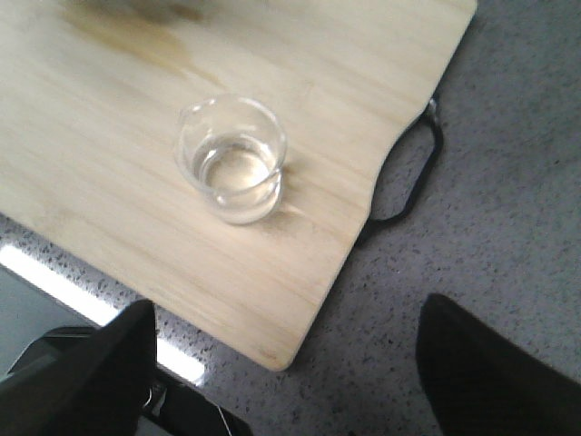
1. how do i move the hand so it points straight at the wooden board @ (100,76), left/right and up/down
4.5 inches left, then 2.0 inches up.
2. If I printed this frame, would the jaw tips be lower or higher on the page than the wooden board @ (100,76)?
Lower.
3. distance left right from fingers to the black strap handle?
1.9 inches right.
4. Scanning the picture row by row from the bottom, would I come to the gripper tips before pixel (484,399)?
No.
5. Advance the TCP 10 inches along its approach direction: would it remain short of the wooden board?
No.
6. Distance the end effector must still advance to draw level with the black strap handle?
Around 5.3 inches.
